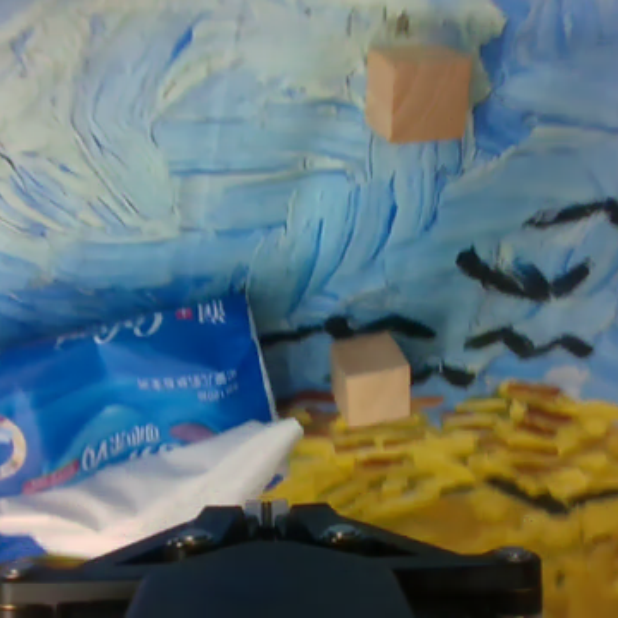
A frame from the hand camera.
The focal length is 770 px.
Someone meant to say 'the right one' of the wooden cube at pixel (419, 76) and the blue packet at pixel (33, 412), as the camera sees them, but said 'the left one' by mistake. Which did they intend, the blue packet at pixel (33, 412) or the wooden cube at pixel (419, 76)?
The wooden cube.
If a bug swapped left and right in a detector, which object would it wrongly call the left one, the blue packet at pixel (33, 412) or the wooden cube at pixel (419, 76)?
The wooden cube.
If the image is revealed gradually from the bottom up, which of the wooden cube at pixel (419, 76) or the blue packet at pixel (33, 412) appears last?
The wooden cube.
